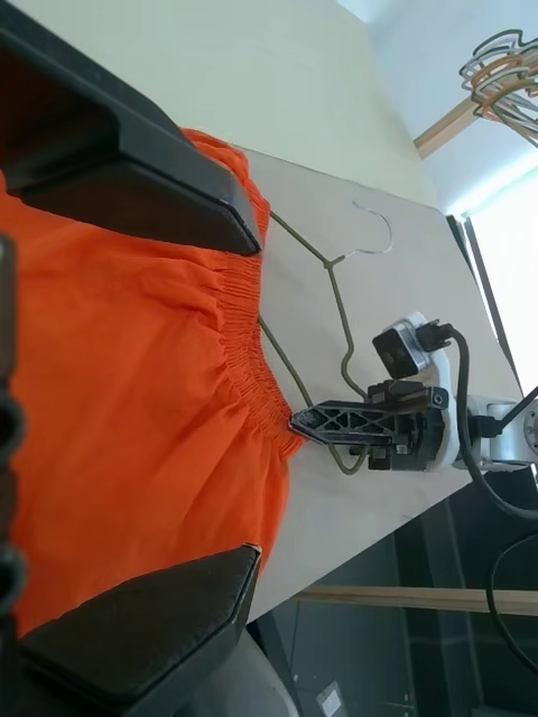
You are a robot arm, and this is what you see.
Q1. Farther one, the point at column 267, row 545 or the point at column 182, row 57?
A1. the point at column 182, row 57

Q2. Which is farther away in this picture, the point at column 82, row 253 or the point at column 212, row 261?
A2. the point at column 212, row 261

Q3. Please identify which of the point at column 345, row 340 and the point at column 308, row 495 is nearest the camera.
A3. the point at column 308, row 495

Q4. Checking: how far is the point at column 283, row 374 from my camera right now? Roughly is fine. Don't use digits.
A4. fourteen inches

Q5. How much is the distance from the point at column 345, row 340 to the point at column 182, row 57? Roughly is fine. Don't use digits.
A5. thirteen inches

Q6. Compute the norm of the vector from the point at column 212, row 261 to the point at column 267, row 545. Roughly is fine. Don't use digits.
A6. eight inches

